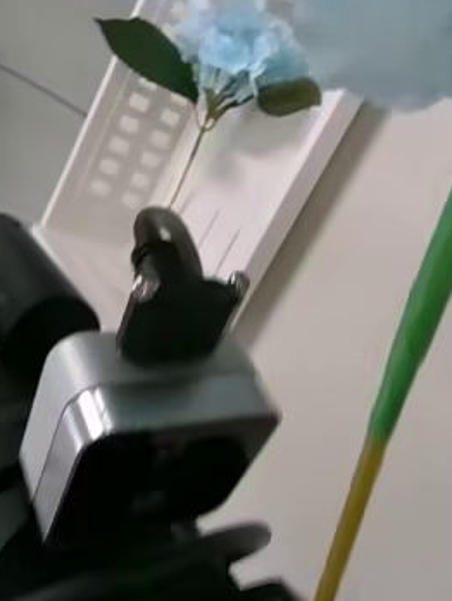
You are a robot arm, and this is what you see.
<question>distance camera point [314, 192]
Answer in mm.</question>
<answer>586 mm</answer>
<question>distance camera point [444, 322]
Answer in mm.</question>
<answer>458 mm</answer>
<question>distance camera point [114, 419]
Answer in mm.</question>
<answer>112 mm</answer>
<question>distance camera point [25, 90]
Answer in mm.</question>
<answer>2172 mm</answer>
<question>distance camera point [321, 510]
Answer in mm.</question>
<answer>489 mm</answer>
